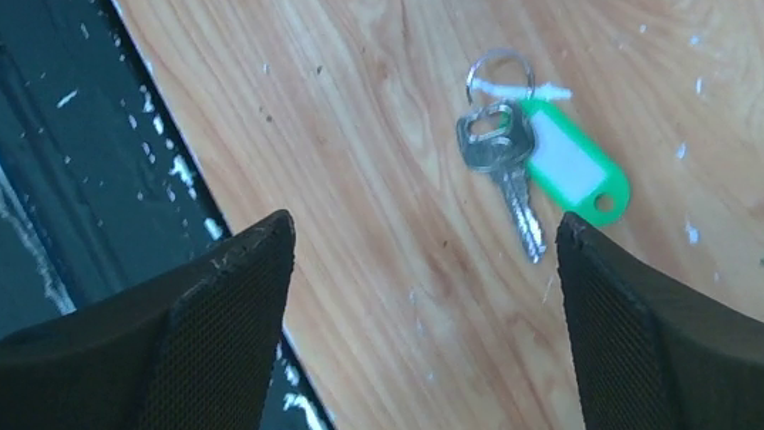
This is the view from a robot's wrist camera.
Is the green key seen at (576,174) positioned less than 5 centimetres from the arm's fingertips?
No.
